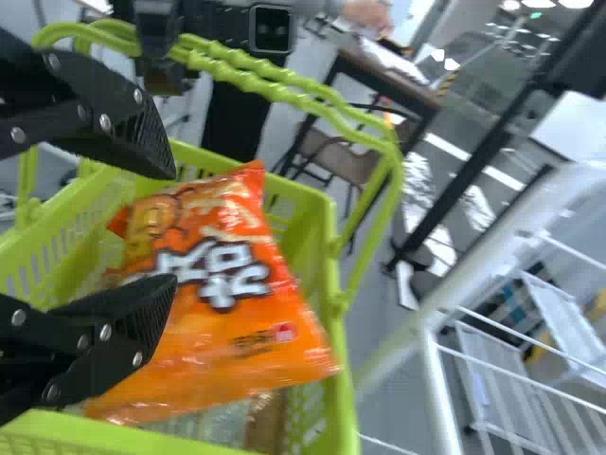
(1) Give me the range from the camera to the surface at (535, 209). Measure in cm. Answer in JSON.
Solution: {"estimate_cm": 21.1}
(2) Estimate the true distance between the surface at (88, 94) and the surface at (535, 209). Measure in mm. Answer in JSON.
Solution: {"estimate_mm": 222}
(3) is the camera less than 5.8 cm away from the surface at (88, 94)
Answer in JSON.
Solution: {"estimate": false}
